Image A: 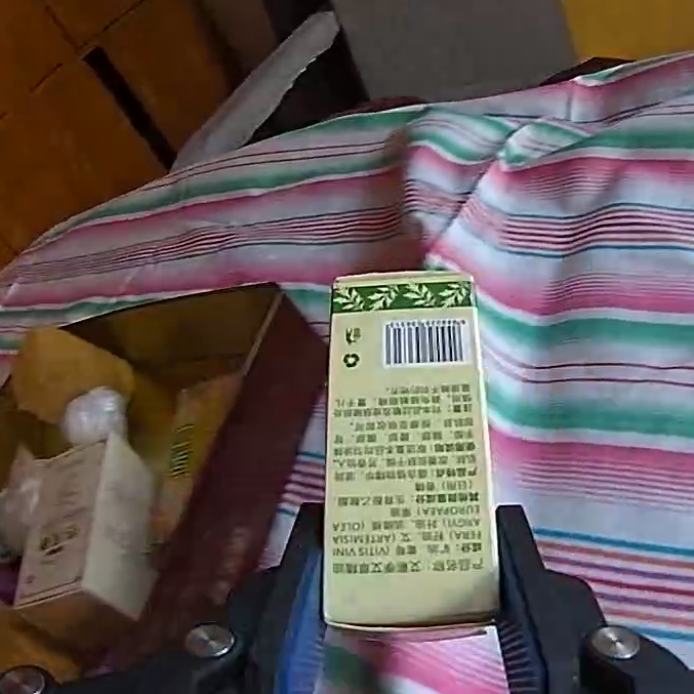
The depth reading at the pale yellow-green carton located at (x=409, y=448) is 11.0 centimetres.
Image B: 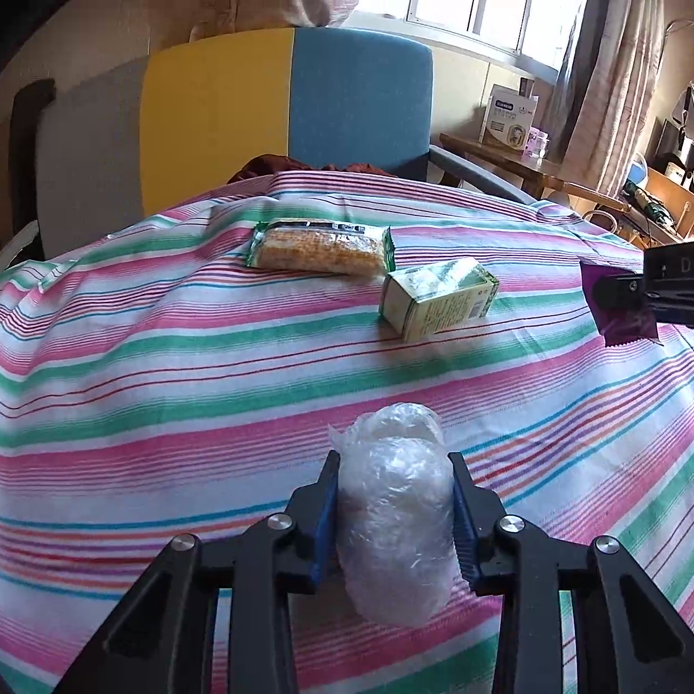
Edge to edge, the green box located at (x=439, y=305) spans 4.0 centimetres.
